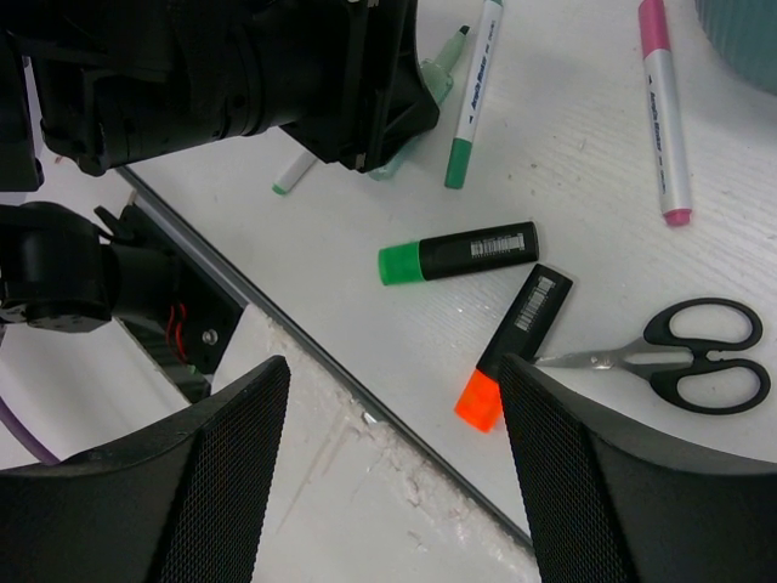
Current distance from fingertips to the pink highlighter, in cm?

roughly 22.6 centimetres

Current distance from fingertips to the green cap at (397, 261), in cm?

roughly 17.1 centimetres

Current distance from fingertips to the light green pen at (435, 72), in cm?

roughly 23.7 centimetres

